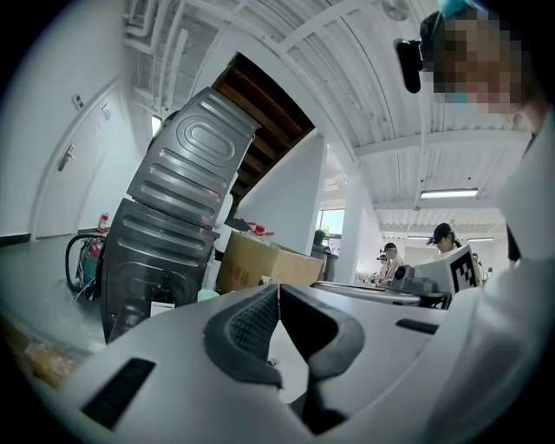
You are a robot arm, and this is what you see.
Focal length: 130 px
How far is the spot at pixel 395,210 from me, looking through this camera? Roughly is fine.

99 inches

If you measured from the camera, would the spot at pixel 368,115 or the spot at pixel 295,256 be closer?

the spot at pixel 295,256

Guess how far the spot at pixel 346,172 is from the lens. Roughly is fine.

76 inches

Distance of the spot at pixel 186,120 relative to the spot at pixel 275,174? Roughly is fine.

57 inches

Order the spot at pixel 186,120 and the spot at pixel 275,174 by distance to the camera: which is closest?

the spot at pixel 186,120

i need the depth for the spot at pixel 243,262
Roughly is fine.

29 inches

